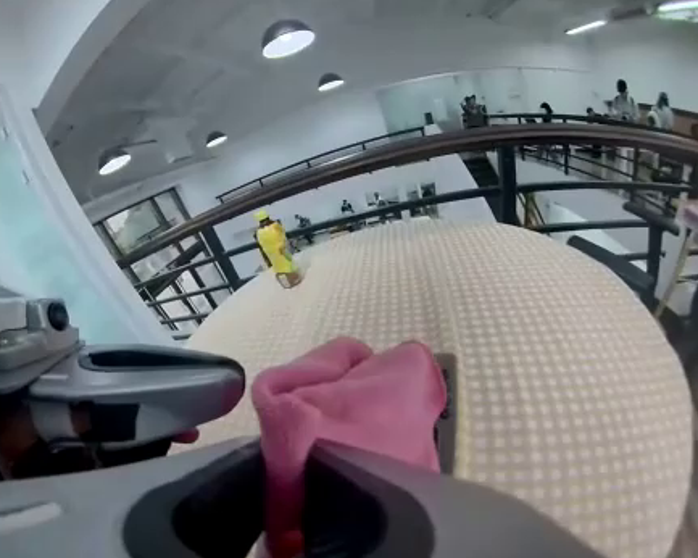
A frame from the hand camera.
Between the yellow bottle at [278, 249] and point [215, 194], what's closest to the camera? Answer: the yellow bottle at [278, 249]
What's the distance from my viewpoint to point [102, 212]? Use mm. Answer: 3483 mm
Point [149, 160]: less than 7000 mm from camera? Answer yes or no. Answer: yes
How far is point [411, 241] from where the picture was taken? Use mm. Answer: 687 mm
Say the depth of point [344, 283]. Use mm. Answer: 589 mm
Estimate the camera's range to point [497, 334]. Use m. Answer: 0.346 m
